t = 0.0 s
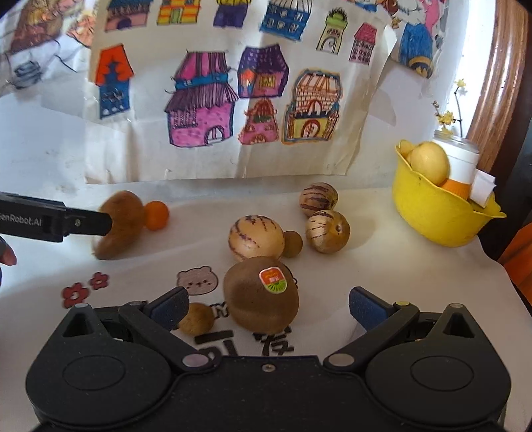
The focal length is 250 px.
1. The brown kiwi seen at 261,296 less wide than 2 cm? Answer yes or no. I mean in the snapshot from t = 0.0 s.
No.
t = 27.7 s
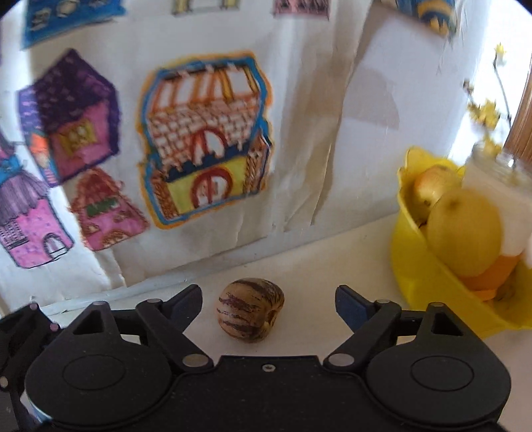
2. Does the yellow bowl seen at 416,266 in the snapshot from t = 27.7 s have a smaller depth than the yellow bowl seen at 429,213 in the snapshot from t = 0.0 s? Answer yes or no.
Yes.
